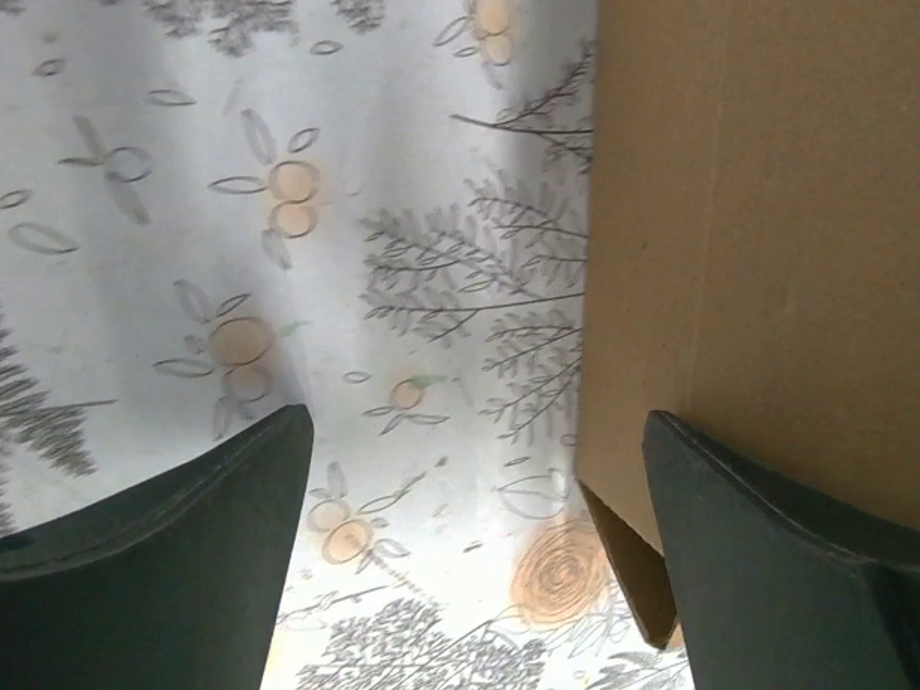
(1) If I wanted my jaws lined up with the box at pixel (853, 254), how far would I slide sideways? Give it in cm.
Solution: 5.8 centimeters right.
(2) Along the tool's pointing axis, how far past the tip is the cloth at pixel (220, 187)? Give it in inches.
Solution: 1.1 inches.
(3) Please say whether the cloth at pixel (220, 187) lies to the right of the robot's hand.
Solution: No.
